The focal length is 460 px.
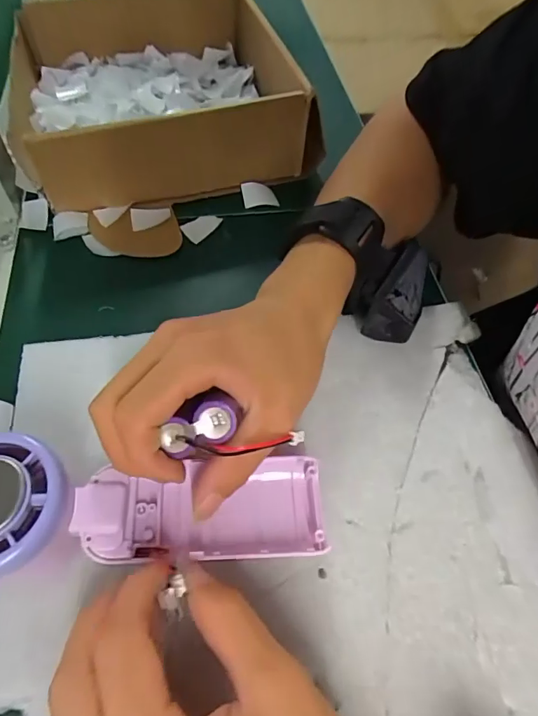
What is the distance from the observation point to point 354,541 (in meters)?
0.23

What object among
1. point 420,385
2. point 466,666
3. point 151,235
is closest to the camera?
point 466,666

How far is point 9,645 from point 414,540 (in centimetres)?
18.8

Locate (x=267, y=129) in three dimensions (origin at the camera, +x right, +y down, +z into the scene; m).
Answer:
(-0.001, -0.168, 0.329)

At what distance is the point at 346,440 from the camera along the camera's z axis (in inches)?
10.16

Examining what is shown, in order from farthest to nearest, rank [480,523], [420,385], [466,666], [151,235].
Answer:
[151,235], [420,385], [480,523], [466,666]

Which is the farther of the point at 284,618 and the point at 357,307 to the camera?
the point at 357,307

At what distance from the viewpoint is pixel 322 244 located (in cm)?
26.1

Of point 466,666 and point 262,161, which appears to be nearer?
point 466,666

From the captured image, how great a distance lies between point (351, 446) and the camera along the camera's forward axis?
0.26 metres

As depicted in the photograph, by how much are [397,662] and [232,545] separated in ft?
0.28

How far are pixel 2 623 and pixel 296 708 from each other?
135 millimetres

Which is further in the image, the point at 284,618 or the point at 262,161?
the point at 262,161

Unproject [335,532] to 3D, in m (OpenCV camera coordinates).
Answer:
(0.032, 0.086, 0.235)

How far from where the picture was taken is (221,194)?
364 millimetres

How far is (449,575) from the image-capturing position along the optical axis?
226 millimetres

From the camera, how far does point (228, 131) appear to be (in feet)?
1.04

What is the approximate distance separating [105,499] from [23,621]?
0.206 ft

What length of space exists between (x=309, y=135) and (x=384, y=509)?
0.27 meters

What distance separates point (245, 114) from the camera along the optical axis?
1.021ft

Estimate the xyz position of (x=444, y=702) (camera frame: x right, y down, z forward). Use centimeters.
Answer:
(7.2, 14.2, 20.3)

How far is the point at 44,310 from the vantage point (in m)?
0.30

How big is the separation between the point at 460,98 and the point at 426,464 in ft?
0.72
